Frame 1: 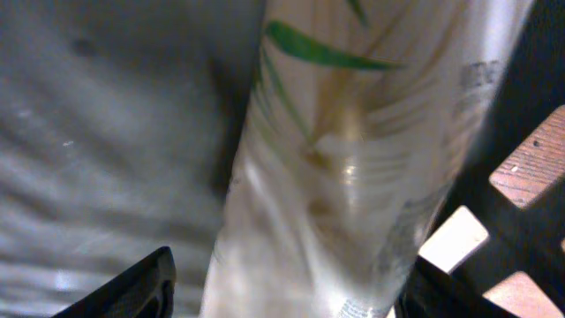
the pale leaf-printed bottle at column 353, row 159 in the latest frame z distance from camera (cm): 8.3
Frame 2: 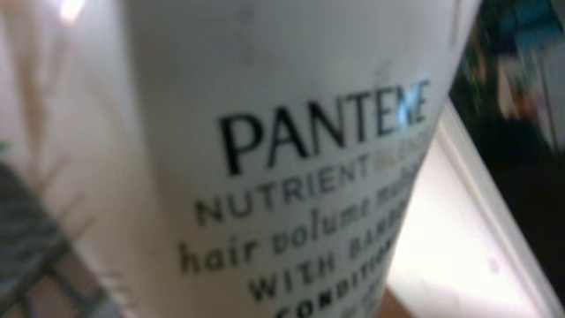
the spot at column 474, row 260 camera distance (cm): 61.1
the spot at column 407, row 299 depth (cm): 87.4
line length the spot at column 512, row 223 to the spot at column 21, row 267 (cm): 78.5
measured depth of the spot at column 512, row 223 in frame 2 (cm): 54.0
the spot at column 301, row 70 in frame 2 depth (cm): 5.9
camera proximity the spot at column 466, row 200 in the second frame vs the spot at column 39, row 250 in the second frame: spot at column 39, row 250 in the second frame
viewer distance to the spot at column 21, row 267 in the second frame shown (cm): 35.4
